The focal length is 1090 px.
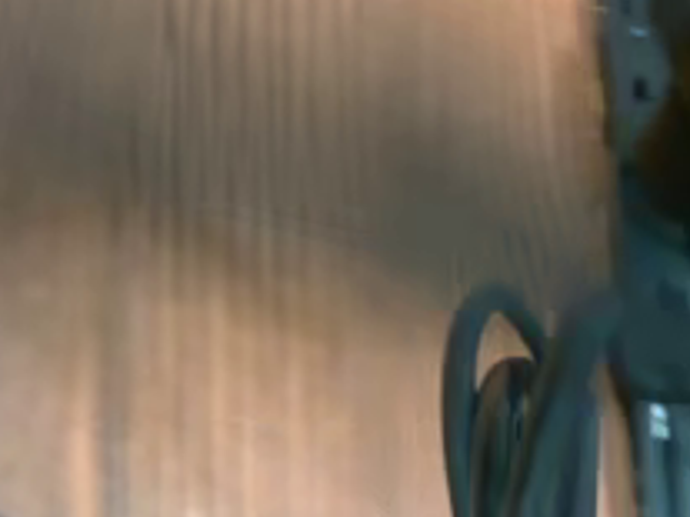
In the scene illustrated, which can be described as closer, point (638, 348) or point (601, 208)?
point (638, 348)

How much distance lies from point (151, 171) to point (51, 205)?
0.132 feet

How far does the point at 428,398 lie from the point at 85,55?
0.21 metres

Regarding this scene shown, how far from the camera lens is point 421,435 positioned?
0.41 meters

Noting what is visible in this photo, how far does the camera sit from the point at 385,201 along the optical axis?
474mm

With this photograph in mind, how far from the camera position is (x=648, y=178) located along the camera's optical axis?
438 millimetres

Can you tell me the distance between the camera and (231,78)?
1.657 feet

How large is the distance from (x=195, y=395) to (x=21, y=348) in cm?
6.2

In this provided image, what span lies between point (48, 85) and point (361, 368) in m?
0.18

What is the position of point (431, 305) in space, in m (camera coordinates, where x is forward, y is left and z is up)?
(0.446, -0.036, -0.019)

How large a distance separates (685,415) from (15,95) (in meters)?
0.30

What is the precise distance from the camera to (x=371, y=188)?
0.48 meters

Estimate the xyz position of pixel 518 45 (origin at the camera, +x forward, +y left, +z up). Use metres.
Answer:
(0.538, -0.086, 0.104)

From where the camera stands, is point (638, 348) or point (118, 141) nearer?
point (638, 348)

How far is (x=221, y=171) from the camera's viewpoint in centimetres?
47.5

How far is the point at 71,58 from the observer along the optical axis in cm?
50.2

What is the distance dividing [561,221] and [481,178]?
1.59 inches

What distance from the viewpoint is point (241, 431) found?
408 mm

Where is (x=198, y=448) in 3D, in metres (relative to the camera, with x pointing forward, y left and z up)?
(0.402, 0.051, -0.069)

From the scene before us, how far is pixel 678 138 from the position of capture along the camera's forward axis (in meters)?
0.40
